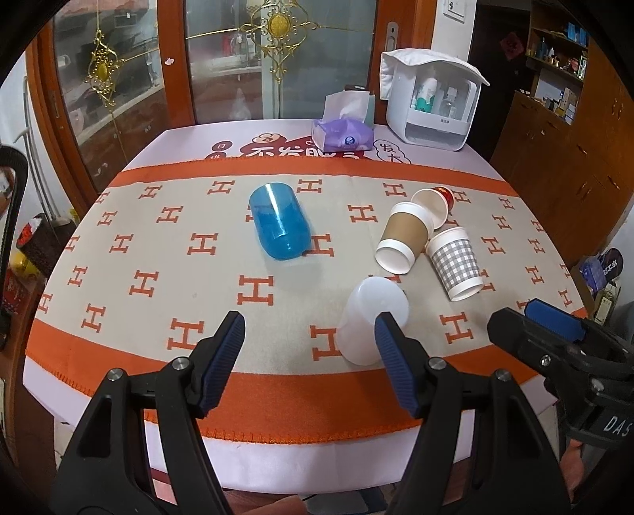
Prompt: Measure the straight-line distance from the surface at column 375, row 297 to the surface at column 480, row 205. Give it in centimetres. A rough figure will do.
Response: Roughly 45 centimeters.

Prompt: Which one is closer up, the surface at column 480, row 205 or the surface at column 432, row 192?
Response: The surface at column 432, row 192.

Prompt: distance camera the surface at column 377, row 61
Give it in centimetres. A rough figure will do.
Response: Roughly 59 centimeters.

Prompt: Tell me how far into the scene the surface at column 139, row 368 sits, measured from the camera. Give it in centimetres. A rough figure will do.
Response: Roughly 21 centimeters.

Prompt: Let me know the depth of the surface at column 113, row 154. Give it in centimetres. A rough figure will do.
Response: Roughly 111 centimeters.

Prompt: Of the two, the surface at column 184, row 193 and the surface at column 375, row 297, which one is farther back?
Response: The surface at column 184, row 193.

